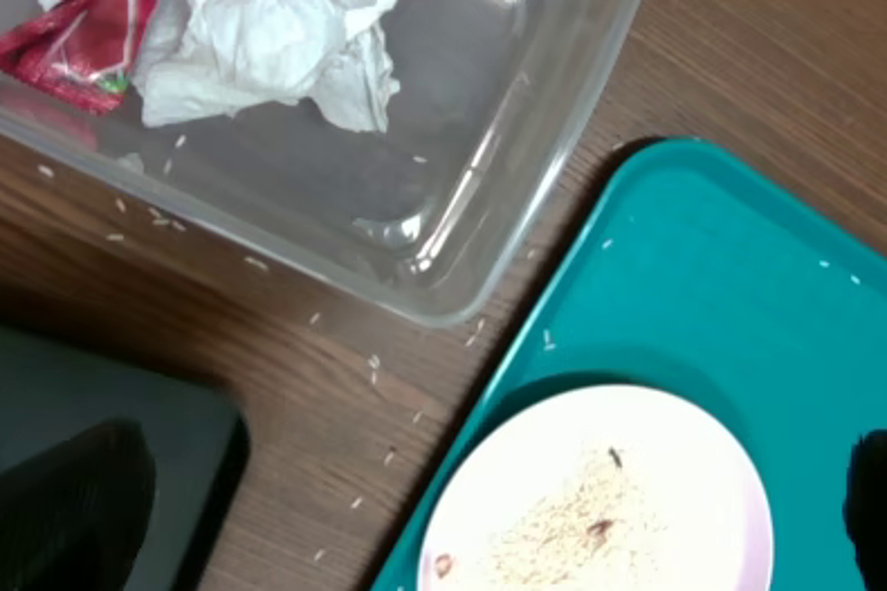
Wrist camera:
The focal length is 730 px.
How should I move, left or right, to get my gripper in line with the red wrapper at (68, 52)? left
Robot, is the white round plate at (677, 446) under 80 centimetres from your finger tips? Yes
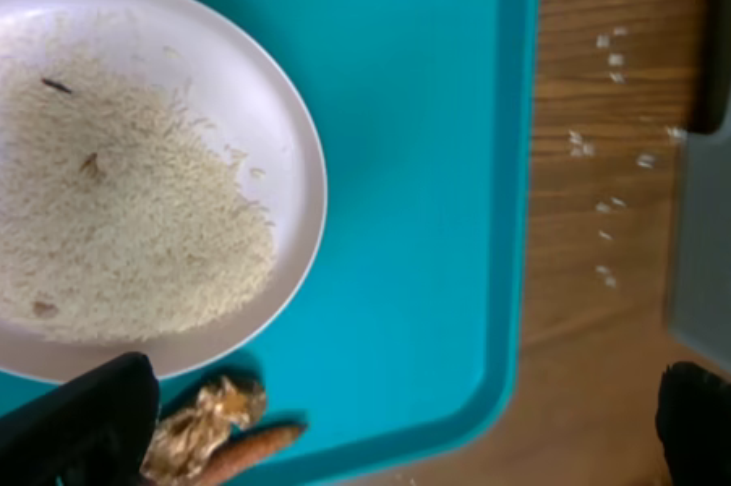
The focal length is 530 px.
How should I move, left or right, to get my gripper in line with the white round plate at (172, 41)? left
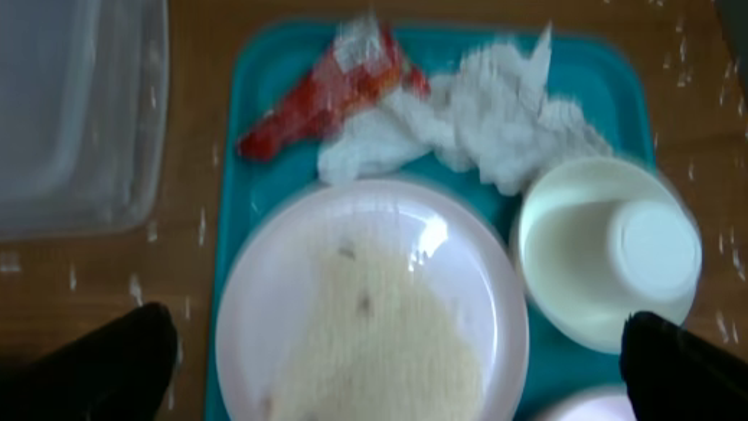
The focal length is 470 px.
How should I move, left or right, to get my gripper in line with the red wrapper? left
